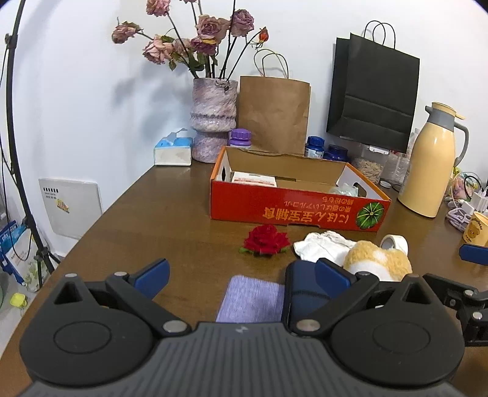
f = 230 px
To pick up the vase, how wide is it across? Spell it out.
twelve centimetres
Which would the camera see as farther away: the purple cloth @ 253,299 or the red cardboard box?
the red cardboard box
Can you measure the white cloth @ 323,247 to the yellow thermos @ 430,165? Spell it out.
forty-two centimetres
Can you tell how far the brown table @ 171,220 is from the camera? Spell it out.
thirty-six centimetres
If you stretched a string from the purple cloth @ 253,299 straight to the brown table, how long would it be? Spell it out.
twenty centimetres
